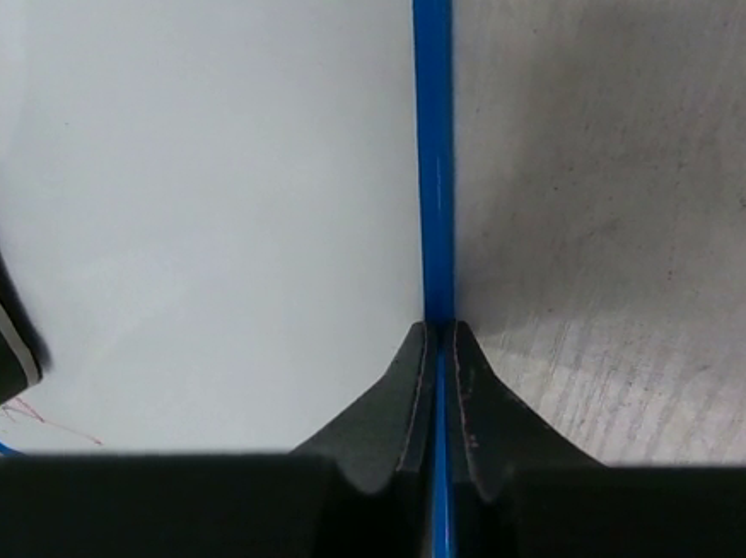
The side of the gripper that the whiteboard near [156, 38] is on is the left.
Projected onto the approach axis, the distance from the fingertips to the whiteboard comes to fifty-one millimetres.
